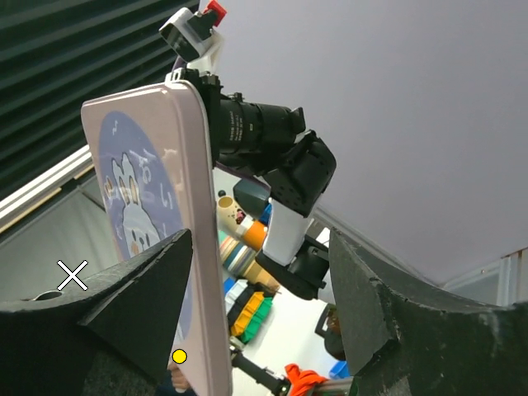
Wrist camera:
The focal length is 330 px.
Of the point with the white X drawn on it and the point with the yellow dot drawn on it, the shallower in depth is the point with the yellow dot drawn on it.
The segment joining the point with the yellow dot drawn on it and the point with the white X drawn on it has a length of 2715 mm.
